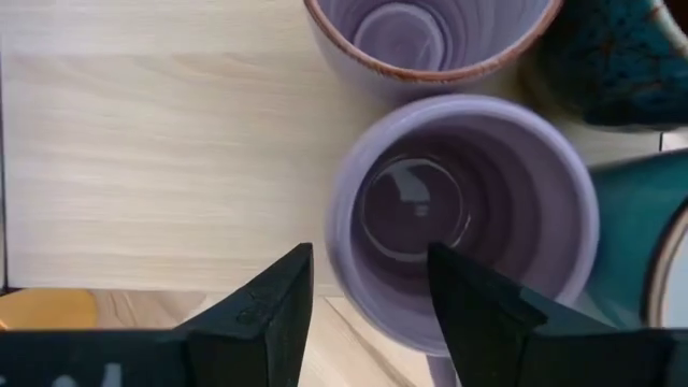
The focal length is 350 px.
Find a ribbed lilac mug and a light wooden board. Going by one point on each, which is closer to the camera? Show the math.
Ribbed lilac mug: at (464, 176), depth ≈ 17.0 cm
Light wooden board: at (185, 119), depth ≈ 21.8 cm
Comparison: 17.0 < 21.8
Answer: ribbed lilac mug
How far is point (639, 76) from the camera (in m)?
0.11
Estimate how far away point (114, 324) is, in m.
0.38
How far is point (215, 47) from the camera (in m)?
0.21
